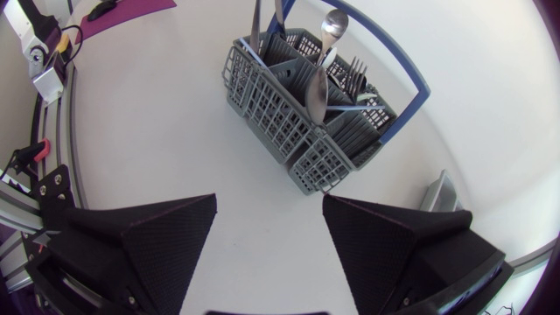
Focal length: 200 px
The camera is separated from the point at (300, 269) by 23.3 cm.
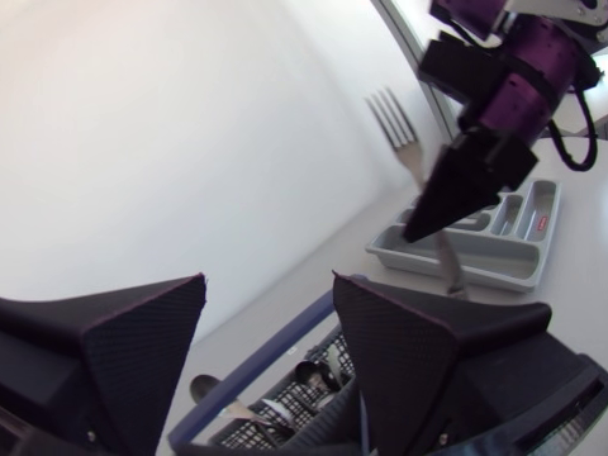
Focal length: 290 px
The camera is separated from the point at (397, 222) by 61.4 cm.
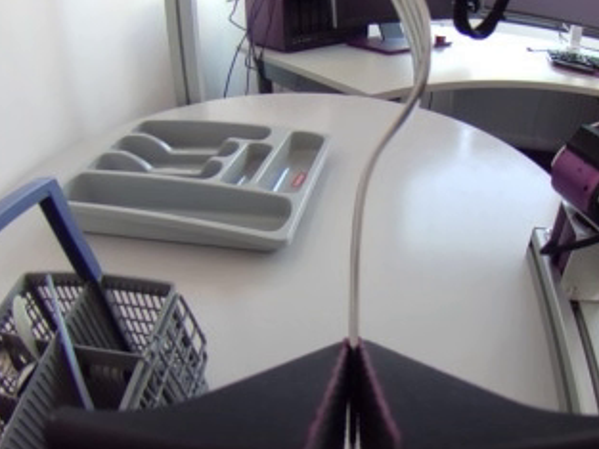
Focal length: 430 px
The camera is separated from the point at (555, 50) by 137.6 cm.
